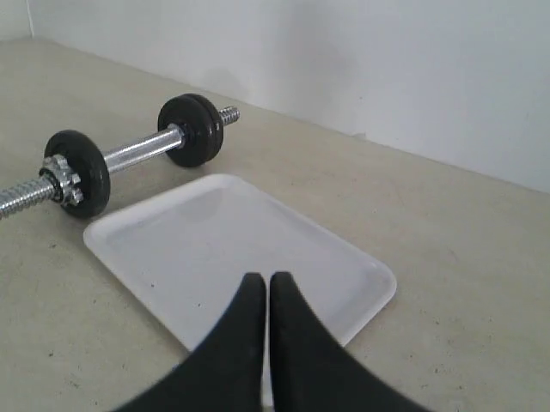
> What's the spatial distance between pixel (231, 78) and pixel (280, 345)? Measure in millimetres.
approximately 734 mm
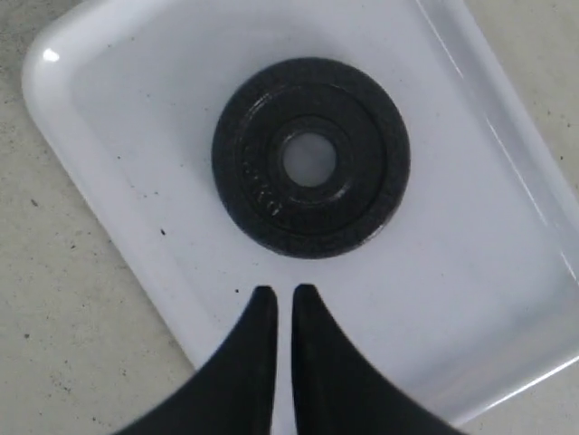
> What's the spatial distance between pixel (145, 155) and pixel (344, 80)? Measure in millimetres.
approximately 103 mm
